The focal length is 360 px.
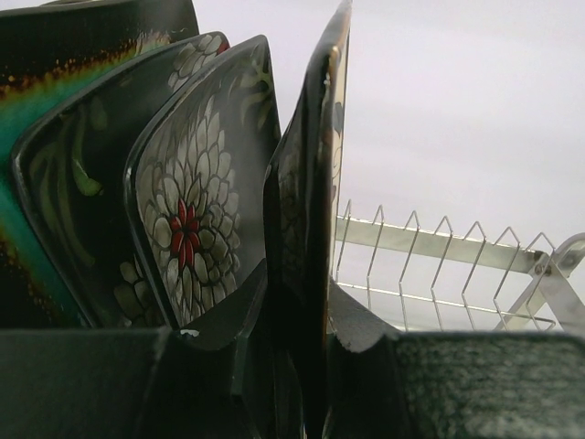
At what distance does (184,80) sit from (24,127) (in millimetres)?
86

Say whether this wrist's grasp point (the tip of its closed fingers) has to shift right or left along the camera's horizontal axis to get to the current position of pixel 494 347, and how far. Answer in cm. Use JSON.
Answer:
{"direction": "right", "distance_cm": 2.0}

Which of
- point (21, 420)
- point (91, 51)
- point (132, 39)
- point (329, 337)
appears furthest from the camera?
point (132, 39)

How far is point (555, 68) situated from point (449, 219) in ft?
0.788

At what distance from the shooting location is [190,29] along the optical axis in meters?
0.227

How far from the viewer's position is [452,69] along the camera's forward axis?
0.448 m

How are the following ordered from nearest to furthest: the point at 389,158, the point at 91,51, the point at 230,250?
the point at 91,51
the point at 230,250
the point at 389,158

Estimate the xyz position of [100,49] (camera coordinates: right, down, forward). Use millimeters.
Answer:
(-82, -74, 150)

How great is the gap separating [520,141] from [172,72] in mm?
486

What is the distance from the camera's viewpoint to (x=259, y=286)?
0.109m

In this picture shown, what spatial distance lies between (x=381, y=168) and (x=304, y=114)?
48.6 centimetres

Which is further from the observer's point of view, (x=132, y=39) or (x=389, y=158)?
(x=389, y=158)

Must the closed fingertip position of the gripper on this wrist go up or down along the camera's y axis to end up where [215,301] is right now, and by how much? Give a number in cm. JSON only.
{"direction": "down", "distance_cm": 2.1}

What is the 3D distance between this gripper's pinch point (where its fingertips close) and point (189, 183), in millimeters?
58

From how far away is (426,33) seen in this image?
0.430 metres

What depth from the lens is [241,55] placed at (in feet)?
0.669

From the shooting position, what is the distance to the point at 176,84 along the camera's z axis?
0.180 m

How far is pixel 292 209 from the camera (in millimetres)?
81

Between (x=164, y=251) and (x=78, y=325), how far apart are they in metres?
0.047

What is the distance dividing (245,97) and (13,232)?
0.477 feet

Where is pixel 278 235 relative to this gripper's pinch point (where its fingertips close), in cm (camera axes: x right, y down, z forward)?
(-0.2, -1.5, -6.2)

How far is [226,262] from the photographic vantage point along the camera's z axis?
198 mm

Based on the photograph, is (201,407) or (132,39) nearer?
(201,407)

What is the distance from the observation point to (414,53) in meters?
0.444

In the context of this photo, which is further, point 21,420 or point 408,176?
point 408,176

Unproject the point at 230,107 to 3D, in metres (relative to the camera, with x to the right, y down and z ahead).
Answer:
(-0.036, -0.066, 0.202)

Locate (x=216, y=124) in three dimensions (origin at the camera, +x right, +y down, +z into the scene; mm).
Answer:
(-41, -52, 187)
